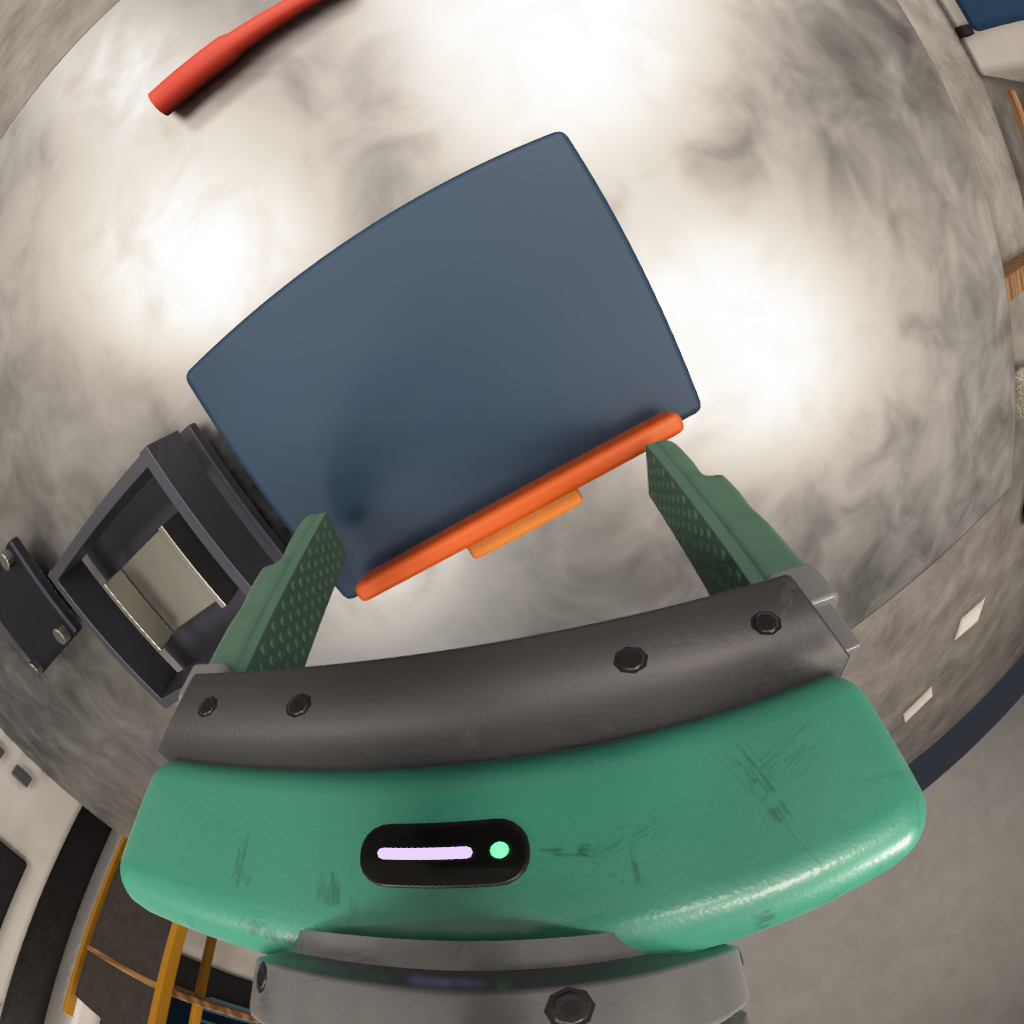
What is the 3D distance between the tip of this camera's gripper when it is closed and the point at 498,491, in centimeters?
1.8

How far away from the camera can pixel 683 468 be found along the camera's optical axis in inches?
4.89

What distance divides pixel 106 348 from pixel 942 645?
11.214 feet

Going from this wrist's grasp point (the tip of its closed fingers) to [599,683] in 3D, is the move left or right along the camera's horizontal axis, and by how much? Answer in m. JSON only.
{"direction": "right", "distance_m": 0.020}

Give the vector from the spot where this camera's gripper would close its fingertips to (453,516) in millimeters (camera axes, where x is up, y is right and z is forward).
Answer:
(-5, -14, 20)

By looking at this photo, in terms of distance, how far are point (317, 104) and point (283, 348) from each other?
0.509 feet

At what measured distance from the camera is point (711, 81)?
156mm

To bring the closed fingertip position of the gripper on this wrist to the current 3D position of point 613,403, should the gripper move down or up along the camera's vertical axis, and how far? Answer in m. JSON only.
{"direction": "up", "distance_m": 0.036}

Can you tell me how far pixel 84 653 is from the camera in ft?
0.925

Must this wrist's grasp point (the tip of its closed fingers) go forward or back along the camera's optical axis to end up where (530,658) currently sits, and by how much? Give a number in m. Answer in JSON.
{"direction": "back", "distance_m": 0.090}

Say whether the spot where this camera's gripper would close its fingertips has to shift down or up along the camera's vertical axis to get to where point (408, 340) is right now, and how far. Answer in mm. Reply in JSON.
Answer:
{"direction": "up", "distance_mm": 55}

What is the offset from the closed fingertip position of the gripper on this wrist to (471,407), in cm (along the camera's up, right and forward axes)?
(3.4, -0.6, 0.4)

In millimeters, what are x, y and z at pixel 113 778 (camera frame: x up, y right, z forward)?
(-370, -554, 375)

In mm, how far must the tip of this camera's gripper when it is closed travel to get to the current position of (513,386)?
42

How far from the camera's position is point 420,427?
0.516 feet

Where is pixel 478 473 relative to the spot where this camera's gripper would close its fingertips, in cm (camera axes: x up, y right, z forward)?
(1.1, -0.4, 1.4)

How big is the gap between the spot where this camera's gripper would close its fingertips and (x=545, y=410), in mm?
39

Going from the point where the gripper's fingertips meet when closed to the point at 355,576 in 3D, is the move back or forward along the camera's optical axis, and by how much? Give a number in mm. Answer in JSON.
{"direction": "forward", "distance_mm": 28}

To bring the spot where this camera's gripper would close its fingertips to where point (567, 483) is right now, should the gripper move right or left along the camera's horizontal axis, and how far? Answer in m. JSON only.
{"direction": "right", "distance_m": 0.028}
